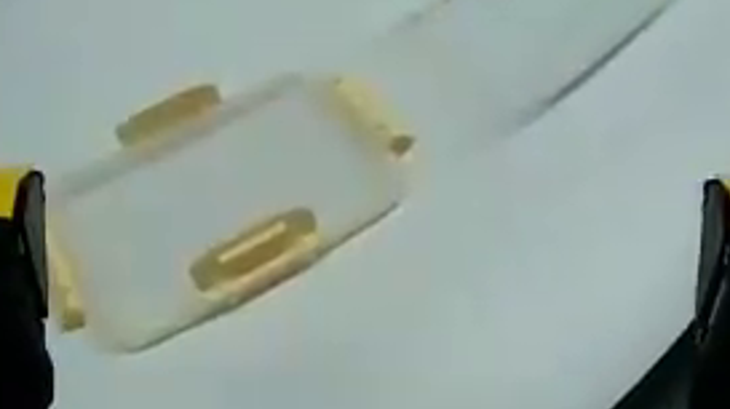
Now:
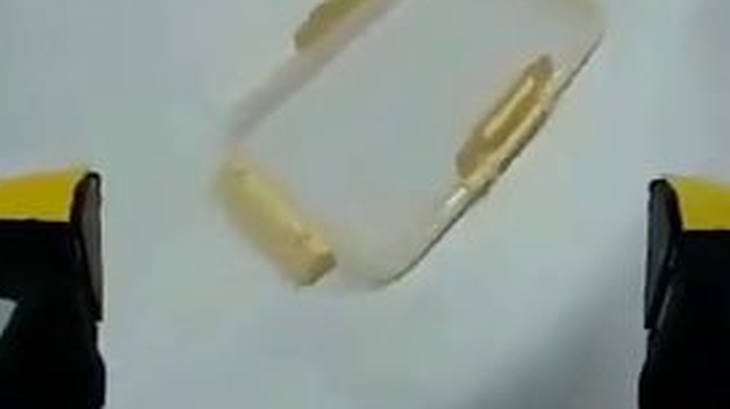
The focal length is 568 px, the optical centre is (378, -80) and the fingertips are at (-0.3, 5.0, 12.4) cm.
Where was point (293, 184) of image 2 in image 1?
[80, 249]
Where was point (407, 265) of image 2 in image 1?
[146, 345]
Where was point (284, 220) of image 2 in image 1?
[60, 274]
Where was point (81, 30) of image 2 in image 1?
out of view
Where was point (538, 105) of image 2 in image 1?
[294, 250]
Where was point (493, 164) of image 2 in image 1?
[242, 287]
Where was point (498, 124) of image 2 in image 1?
[236, 254]
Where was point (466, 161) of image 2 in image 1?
[200, 276]
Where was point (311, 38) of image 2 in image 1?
[134, 137]
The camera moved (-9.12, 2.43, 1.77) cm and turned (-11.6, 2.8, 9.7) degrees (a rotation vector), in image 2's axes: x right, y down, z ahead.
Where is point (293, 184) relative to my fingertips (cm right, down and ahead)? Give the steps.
In image 1: (80, 249)
Lens distortion: too large to triangulate
Depth by eye ≈ 22.4 cm
Right of the camera ≈ -3.6 cm
Down from the camera ≈ 11.3 cm
Offset = (right, down, depth) − fingertips = (-3.6, 11.3, 22.4) − (-0.3, 5.0, 12.4) = (-3.3, 6.3, 10.0) cm
Between the fingers? no
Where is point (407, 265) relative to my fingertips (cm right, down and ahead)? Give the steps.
In image 1: (146, 345)
Lens distortion: too large to triangulate
Depth by eye ≈ 19.1 cm
Right of the camera ≈ 1.2 cm
Down from the camera ≈ 13.4 cm
Offset = (right, down, depth) − fingertips = (1.2, 13.4, 19.1) − (-0.3, 5.0, 12.4) = (1.5, 8.4, 6.7) cm
Between the fingers? no
